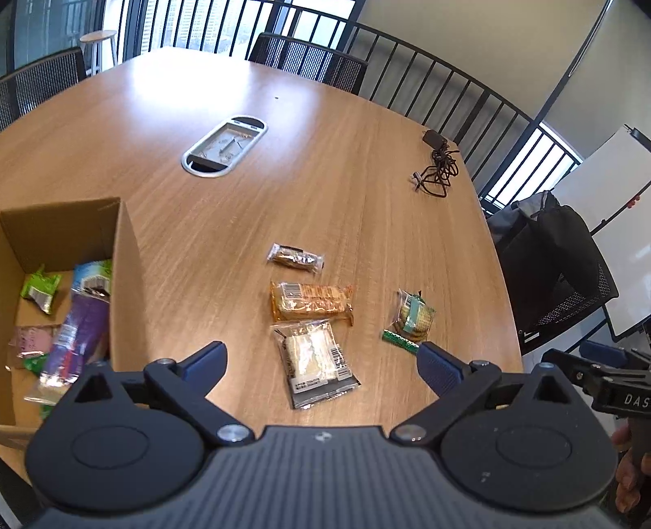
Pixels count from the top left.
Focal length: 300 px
How far into the scene is the cardboard box @ x=124, y=285, counting from the camera? Answer: ~20.9 centimeters.
Quick one: how much further out is the wooden counter @ x=326, y=171 than the small dark bar @ x=296, y=257? Answer: ~17.5 centimeters.
What's the camera's distance to the orange pack @ x=311, y=303? Answer: ~32.8 centimeters.
How much distance separates the camera from the spot at x=384, y=190? Answer: ~57.4 centimeters.
